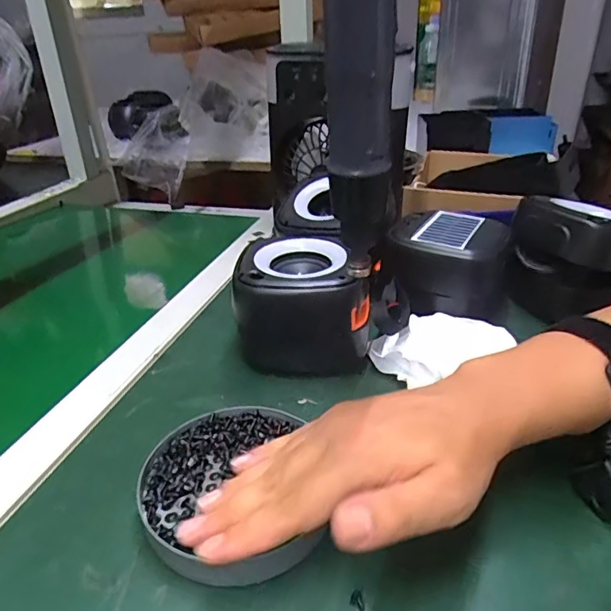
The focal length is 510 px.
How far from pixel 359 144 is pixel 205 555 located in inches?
8.31

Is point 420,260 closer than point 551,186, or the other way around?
point 420,260

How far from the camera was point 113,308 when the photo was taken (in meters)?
1.10

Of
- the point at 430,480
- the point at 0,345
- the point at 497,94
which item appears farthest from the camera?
the point at 497,94

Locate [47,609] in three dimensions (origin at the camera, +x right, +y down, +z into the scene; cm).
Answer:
(-12.9, 15.1, 25.3)

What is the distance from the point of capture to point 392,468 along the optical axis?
0.24 meters

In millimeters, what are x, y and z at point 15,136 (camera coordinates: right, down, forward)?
(-926, -538, 1626)

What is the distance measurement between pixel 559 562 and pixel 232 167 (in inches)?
37.15

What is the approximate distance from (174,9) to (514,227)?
5.392ft

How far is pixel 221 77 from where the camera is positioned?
1.11 metres

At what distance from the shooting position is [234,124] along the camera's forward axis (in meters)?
1.12

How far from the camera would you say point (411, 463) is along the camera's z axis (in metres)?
0.24

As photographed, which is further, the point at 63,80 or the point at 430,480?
the point at 63,80

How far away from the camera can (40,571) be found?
26.9 centimetres

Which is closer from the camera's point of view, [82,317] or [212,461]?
[212,461]

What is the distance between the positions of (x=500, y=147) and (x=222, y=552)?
3.241 ft

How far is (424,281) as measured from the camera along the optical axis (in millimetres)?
445

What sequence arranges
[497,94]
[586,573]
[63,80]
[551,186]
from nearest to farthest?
[586,573]
[551,186]
[63,80]
[497,94]

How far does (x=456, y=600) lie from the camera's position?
256mm

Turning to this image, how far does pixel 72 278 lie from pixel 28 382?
24.6 centimetres

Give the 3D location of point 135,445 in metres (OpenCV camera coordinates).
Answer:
(-0.119, 0.098, 0.355)

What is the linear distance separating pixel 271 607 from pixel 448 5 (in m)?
1.41

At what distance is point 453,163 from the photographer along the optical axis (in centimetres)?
78.4
